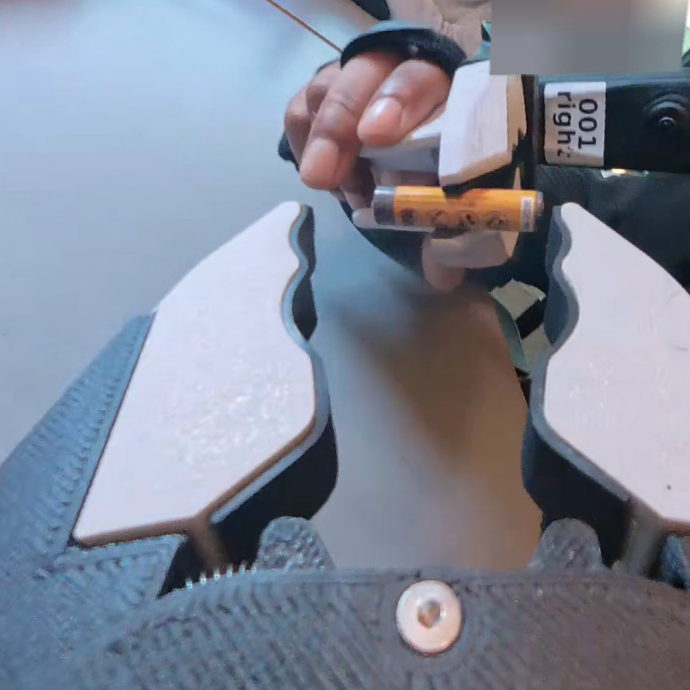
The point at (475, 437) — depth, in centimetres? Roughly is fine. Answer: ~29 cm.
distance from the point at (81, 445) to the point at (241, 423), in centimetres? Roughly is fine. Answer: ~2 cm.
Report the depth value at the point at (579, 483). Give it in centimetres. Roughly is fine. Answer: ~7 cm.
